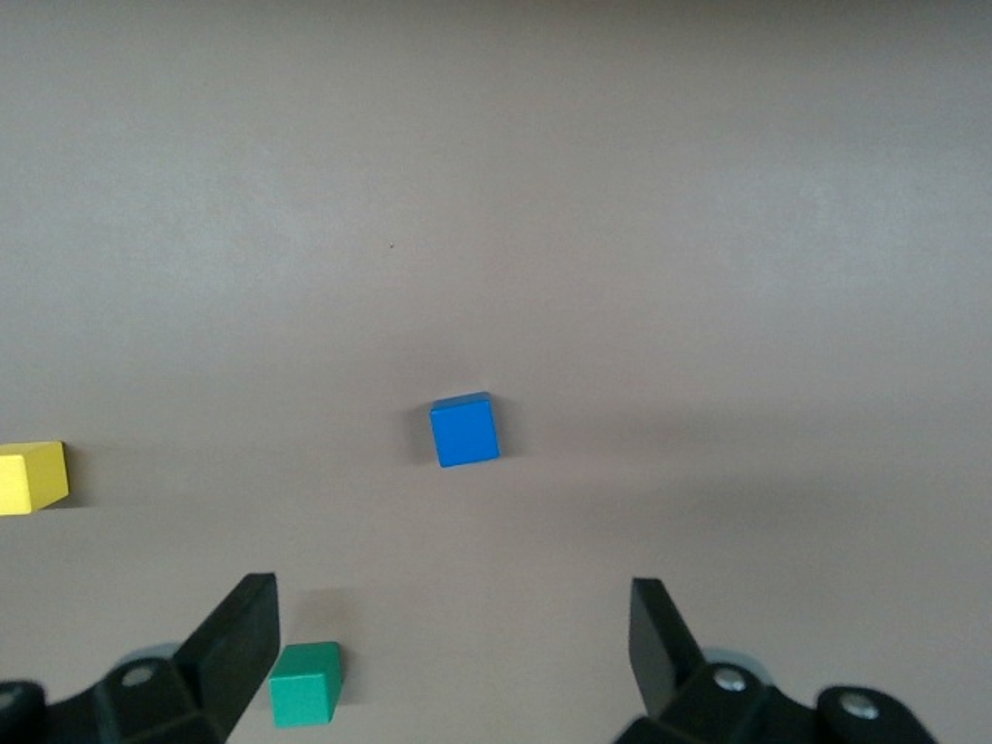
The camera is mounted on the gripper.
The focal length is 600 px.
Question: In a copy of this image mirrored top-to-bottom, is the blue block at (462, 422) to the left or right of the cube at (304, 681)?
1) left
2) right
Answer: 2) right

Question: Which arrow key, left or right, moves a cursor on this image from the cube at (304, 681) toward the blue block at (462, 422)?
1) right
2) left
Answer: 1) right

Question: If each object's y is its pixel distance from the top edge of the image, which is farther from zero, the cube at (304, 681) or the blue block at (462, 422)?
1) the cube
2) the blue block
Answer: 1) the cube

